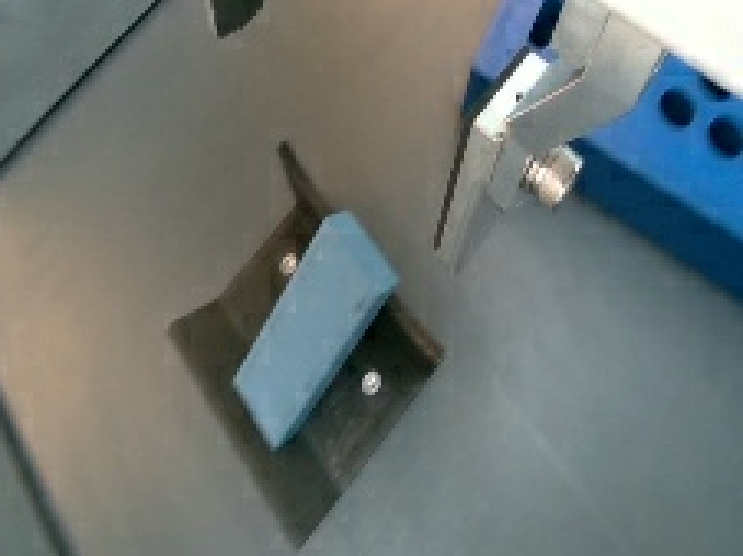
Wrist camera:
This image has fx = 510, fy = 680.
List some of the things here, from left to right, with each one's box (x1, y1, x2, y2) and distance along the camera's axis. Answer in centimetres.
dark metal tray: [171, 145, 444, 546]; 31.4 cm
blue plastic block with holes: [233, 211, 398, 451]; 25.4 cm

